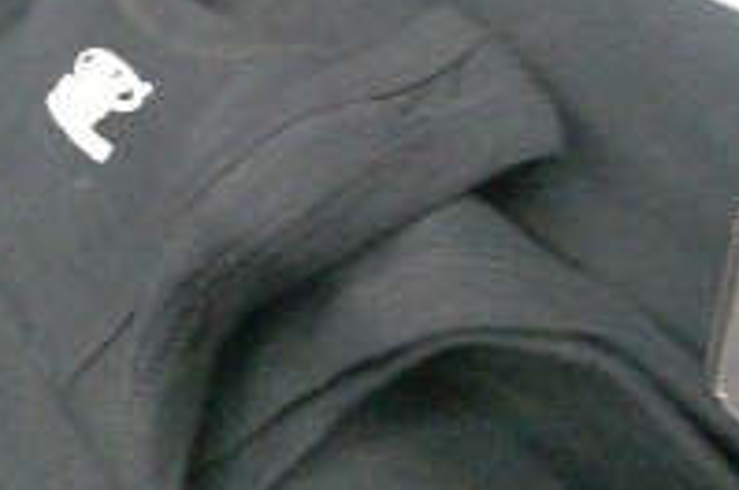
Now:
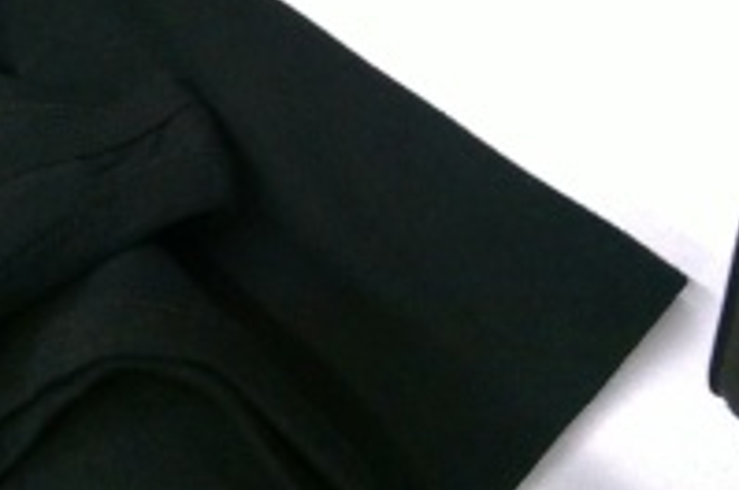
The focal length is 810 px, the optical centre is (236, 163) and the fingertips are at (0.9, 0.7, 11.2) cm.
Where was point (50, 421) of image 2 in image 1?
[353, 407]
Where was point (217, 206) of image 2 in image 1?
[551, 151]
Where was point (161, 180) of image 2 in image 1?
[479, 121]
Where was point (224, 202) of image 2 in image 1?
[558, 146]
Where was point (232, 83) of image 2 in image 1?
[522, 19]
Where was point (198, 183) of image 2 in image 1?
[524, 125]
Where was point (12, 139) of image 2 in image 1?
[270, 85]
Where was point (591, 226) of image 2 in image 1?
out of view
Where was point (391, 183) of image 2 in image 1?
out of view
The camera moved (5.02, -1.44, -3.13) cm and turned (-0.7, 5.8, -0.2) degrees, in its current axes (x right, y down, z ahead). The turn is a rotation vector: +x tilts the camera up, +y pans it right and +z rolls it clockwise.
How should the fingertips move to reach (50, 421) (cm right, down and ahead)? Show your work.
Same point in image 1: (353, 407)
Lens distortion: small
With the camera's turn undone = (353, 407) rotated by (0.7, -5.8, 0.2) degrees = (269, 394)
Disparity in x = 269 − 50 = 219 px
Pixels from centre = 269 − 236 = 33 px
Depth = (focal length × move right − pixels from centre × move ahead) / disparity = (810 × 5.02 − 33 × (-3.13)) / 219 = (4066.2 − (-103.29)) / 219 = 4169.49 / 219 = 19.0 cm
Right of the camera = (x − centre x) × depth / focal length = (50 − 236) × 19.0 / 810 = -4.4 cm
Down from the camera = (y − centre y) × depth / focal length = (421 − 163) × 19.0 / 810 = 6.1 cm
From the fingertips = (right, down, depth) − fingertips = (-4.4, 6.1, 19.0) − (0.9, 0.7, 11.2) = (-5.3, 5.4, 7.8) cm
Between the fingers? no
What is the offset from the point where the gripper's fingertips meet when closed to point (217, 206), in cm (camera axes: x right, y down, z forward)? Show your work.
Same point in image 1: (551, 151)
Lens distortion: small
With the camera's turn undone = (551, 151) rotated by (0.7, -5.8, 0.2) degrees = (460, 143)
Disparity in x = 460 − 217 = 243 px
Pixels from centre = 460 − 236 = 224 px
Depth = (focal length × move right − pixels from centre × move ahead) / disparity = (810 × 5.02 − 224 × (-3.13)) / 243 = (4066.2 − (-701.12)) / 243 = 4767.32 / 243 = 19.6 cm
Right of the camera = (x − centre x) × depth / focal length = (217 − 236) × 19.6 / 810 = -0.5 cm
Down from the camera = (y − centre y) × depth / focal length = (206 − 163) × 19.6 / 810 = 1.0 cm
From the fingertips = (right, down, depth) − fingertips = (-0.5, 1.0, 19.6) − (0.9, 0.7, 11.2) = (-1.4, 0.3, 8.4) cm
Between the fingers? no
